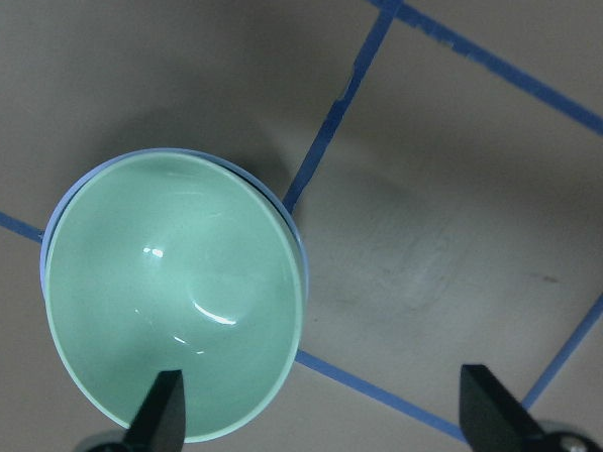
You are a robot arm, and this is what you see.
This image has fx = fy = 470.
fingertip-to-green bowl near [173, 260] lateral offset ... left by 9.0 centimeters
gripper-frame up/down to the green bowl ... up by 0.5 centimeters
